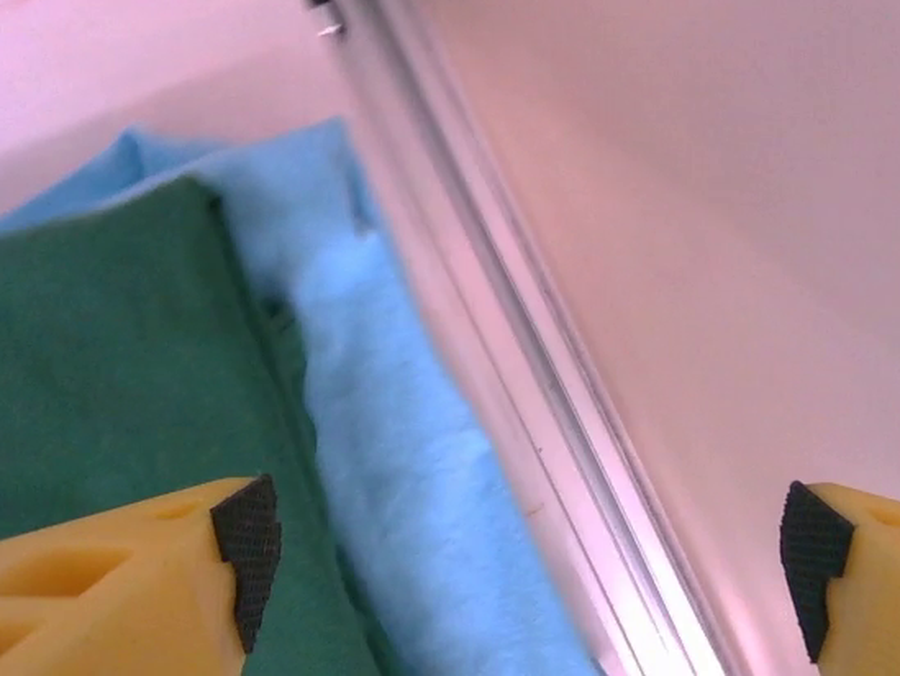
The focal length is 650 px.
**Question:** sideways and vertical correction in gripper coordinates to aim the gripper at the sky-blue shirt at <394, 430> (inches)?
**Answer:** Go 1.4 in to the left and 1.7 in down.

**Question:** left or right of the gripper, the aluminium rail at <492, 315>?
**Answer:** It's left for the aluminium rail at <492, 315>.

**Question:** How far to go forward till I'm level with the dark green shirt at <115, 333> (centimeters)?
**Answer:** The dark green shirt at <115, 333>: 6.0 cm.

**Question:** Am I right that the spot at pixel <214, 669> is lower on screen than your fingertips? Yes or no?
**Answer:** Yes.

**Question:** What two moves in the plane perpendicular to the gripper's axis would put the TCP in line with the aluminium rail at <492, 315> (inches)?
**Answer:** To center the aluminium rail at <492, 315> on the tool axis, the gripper moves 0.5 in to the left and 1.2 in down.

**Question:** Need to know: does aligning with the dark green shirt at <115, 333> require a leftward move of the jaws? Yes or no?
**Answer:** yes

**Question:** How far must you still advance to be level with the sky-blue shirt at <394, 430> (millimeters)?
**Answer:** The sky-blue shirt at <394, 430> is 69 mm ahead.

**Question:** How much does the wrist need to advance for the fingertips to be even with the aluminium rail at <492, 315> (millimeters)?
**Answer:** Approximately 111 mm.

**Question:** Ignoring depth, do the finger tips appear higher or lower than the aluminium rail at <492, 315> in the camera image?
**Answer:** The finger tips are lower in the camera image.

